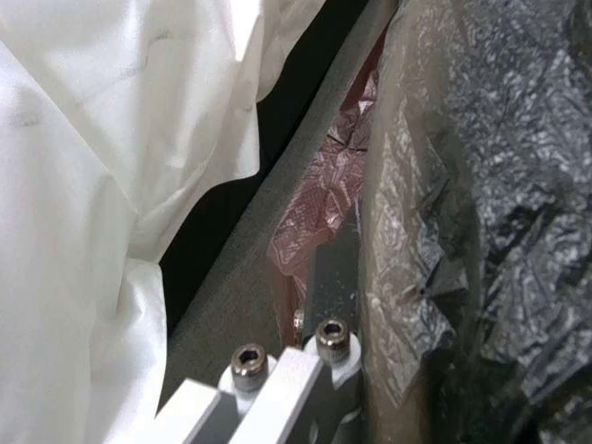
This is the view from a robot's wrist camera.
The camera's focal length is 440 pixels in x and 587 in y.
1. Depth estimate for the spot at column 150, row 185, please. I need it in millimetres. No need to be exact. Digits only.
320
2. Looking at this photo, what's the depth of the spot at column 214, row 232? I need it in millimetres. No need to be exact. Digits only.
509
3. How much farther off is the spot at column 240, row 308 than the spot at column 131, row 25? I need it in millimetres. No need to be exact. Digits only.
278
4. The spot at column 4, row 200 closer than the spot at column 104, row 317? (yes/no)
Yes
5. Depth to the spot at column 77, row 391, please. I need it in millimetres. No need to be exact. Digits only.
269
